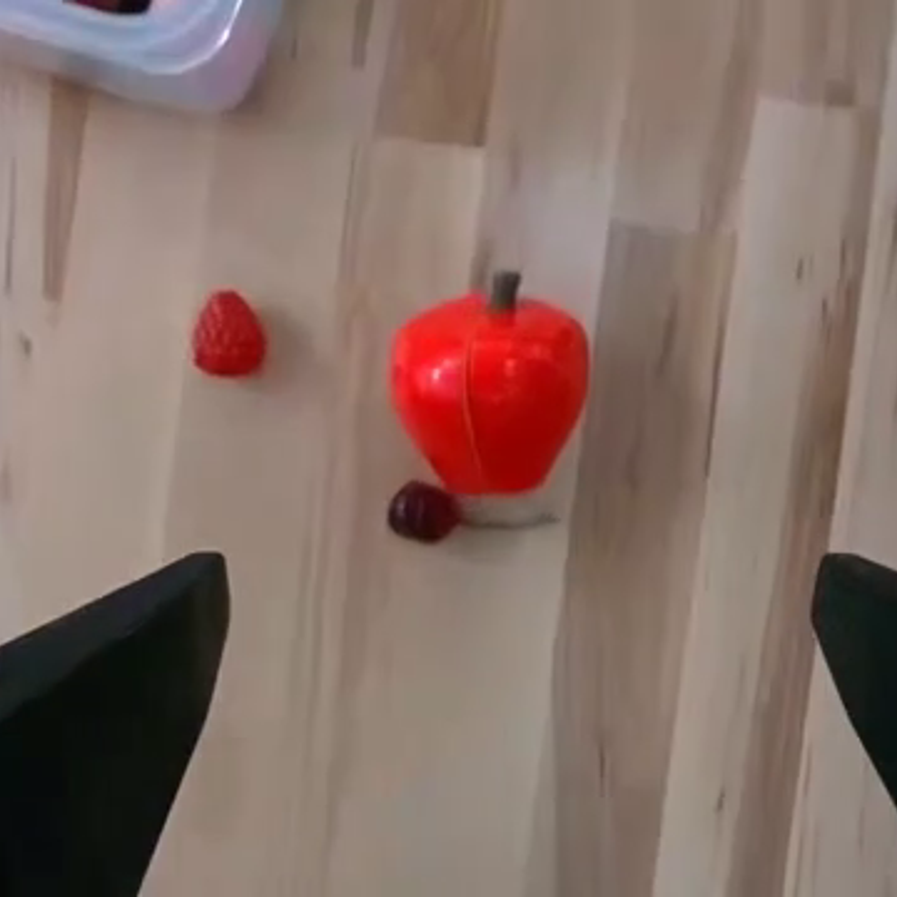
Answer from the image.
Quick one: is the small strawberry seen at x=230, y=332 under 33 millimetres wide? Yes.
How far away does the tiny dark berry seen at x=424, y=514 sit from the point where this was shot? Roughly 255 millimetres.
